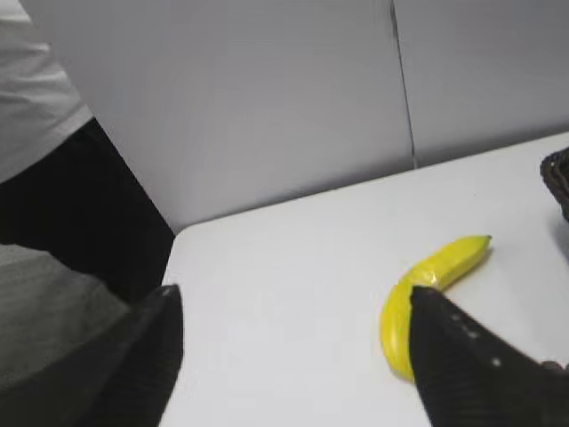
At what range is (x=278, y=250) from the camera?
1.806 ft

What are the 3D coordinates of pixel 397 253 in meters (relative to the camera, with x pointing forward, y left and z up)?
(0.501, -0.127, -0.060)

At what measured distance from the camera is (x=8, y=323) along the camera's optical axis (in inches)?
62.50

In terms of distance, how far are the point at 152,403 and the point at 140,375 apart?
11mm

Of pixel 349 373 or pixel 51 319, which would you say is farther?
pixel 51 319

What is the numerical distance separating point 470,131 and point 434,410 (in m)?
0.555

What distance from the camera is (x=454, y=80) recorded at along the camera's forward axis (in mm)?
543

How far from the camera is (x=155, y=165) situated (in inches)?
23.10

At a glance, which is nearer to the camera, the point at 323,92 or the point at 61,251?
the point at 323,92

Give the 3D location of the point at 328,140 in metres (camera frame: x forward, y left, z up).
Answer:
(0.585, -0.055, 0.081)

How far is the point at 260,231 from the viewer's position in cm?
58.3

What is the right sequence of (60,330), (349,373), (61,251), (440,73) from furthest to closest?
1. (60,330)
2. (61,251)
3. (440,73)
4. (349,373)

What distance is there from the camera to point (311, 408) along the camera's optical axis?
1.303 feet

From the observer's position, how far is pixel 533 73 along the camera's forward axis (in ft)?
1.794

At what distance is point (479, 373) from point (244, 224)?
53.1 centimetres

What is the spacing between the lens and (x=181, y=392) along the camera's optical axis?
17.29 inches

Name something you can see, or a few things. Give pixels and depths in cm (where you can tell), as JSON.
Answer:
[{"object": "basket", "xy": [556, 178]}, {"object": "banana", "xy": [441, 265], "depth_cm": 43.5}]

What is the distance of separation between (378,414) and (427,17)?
411 mm
